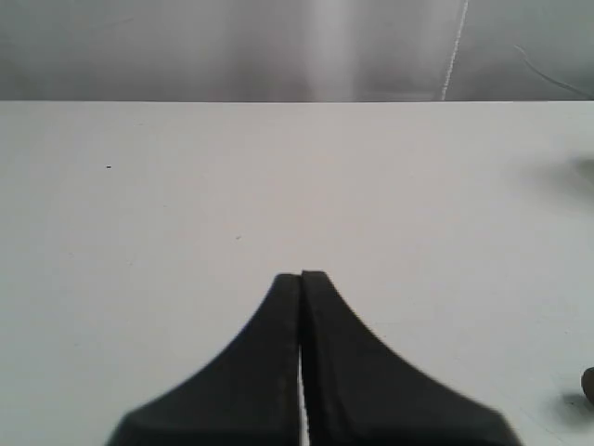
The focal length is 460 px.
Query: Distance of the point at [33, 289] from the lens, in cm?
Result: 36.9 centimeters
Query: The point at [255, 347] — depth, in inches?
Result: 3.1 inches
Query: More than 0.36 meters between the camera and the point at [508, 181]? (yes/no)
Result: yes
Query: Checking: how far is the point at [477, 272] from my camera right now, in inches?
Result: 15.2 inches
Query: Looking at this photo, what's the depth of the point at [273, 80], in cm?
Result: 64.6 centimeters
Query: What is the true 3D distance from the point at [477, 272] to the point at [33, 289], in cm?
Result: 36.2 centimeters
